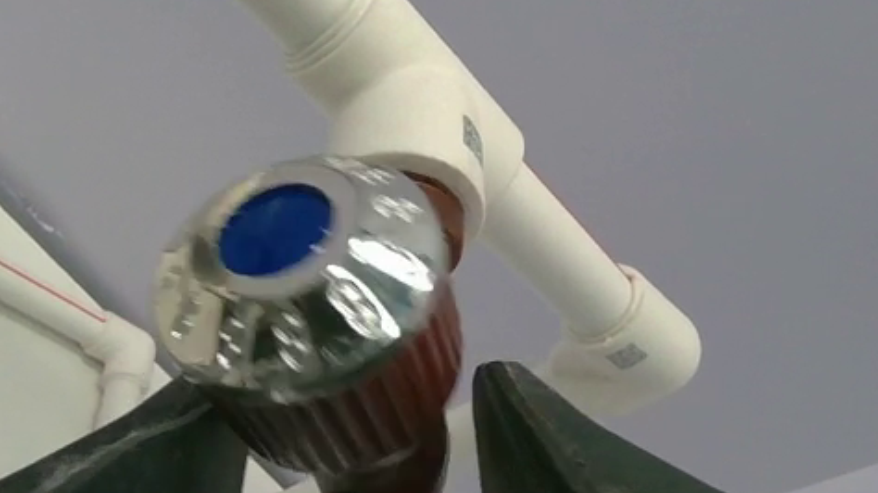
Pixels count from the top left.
Q1. How much left-right adjustment before the fingers are lined up with the dark reddish-brown faucet at (x=302, y=297)? Report lengths in cm. Number only. Positive means right.
A1. -0.6

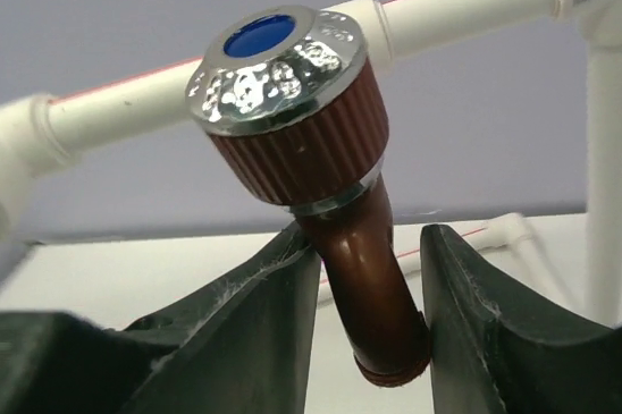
Q2. How much left-right adjustment before the fingers are lined up with the reddish-brown faucet at (x=285, y=101)? Report lengths in cm. Number only. Use signs: + is right.
A2. -1.4

